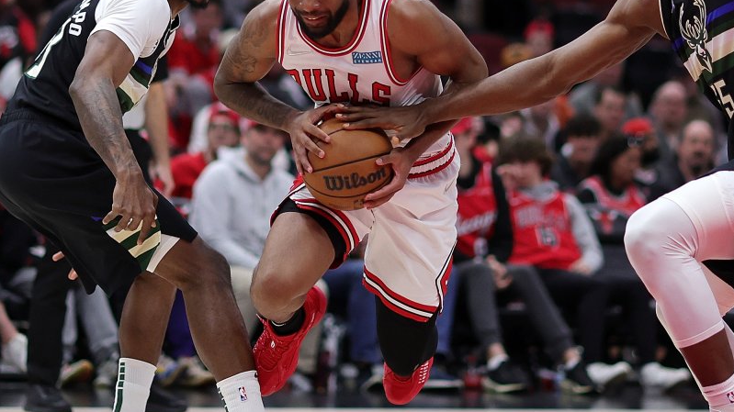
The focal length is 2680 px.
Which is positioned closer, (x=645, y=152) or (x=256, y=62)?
(x=256, y=62)

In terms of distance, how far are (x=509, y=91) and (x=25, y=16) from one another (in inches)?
494

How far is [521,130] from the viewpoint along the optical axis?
755 inches

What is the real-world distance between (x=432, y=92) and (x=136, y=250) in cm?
153

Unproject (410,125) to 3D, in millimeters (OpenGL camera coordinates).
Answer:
(139, 260, -8607)

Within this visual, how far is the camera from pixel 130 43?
8.31m

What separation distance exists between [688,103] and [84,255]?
1485 cm

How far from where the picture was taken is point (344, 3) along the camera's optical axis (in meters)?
8.49

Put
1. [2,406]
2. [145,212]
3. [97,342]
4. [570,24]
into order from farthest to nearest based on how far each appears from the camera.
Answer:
[570,24], [97,342], [2,406], [145,212]

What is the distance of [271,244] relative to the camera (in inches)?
349

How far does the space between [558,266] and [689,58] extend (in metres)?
9.88

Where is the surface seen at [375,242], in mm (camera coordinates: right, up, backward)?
(30, -131, -9556)

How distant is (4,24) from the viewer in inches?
788

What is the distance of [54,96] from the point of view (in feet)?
29.6

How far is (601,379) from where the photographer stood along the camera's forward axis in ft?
55.1

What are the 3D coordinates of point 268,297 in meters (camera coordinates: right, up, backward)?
(-0.32, -0.30, -8.74)

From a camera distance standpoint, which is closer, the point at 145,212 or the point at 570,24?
the point at 145,212

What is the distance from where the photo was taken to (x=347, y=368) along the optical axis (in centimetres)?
1843

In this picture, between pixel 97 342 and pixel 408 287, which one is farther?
pixel 97 342

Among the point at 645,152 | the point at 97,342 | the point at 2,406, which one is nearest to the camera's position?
the point at 2,406

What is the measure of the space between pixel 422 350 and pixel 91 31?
182 cm

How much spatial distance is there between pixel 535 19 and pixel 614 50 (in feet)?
62.0

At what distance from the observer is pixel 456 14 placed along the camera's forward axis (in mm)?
27903
